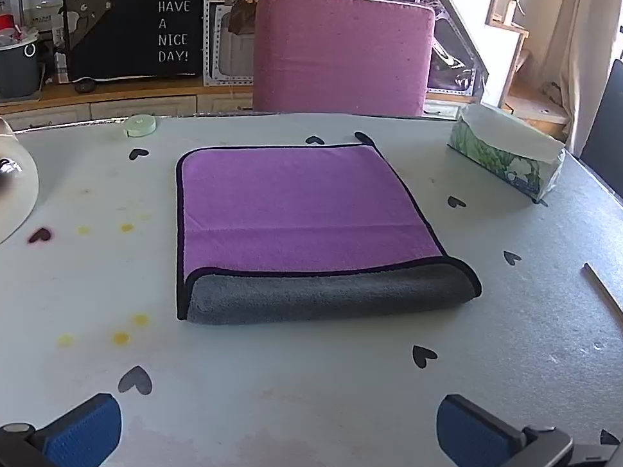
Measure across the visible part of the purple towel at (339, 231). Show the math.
Physical span ≈ 29.1 cm
Endpoints: (178, 236), (431, 229)
Span in the image = √((431 − 178)² + (236 − 229)²) = 253 px
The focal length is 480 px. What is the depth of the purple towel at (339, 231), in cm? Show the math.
Depth = focal length × physical span / span in the image = 480 × 29.1 / 253 = 55.2 cm
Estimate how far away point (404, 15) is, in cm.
168.0
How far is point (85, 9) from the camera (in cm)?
167.0
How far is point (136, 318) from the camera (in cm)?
42.1
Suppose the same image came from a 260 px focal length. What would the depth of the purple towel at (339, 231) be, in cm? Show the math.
Depth = focal length × physical span / span in the image = 260 × 29.1 / 253 = 29.9 cm
